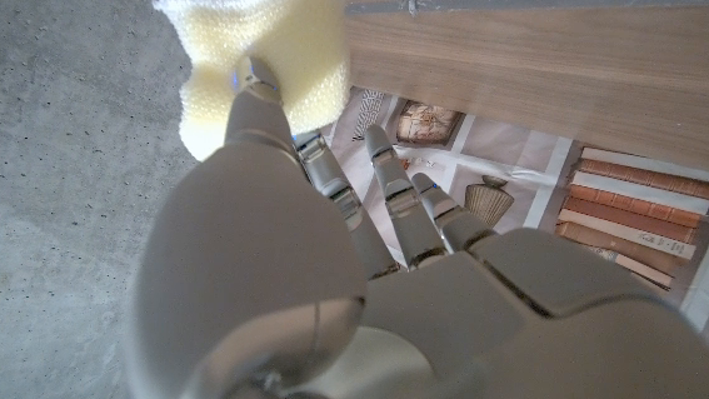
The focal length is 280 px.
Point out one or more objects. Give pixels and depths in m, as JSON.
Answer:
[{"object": "sponge", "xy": [268, 48], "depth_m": 0.120}]

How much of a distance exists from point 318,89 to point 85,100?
2.574ft

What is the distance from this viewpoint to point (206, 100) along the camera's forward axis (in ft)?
0.41

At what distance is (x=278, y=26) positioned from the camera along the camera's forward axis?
116 millimetres

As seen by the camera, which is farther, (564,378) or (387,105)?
(387,105)

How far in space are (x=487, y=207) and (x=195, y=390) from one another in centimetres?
49.5

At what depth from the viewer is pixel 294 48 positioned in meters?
0.12

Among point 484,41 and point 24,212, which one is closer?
point 484,41

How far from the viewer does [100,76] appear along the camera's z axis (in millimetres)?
623

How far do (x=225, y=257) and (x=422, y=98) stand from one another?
57.0cm

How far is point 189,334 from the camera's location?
0.130 ft

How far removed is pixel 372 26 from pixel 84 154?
726 mm

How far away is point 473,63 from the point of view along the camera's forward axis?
352mm

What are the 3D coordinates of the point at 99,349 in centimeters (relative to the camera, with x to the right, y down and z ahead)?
(-76.9, 41.6, 81.0)

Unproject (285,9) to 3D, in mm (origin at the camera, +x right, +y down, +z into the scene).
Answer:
(-28, -71, 113)

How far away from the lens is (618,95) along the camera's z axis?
0.28 meters

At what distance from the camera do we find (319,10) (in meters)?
0.12

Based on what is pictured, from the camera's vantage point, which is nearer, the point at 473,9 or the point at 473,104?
the point at 473,9
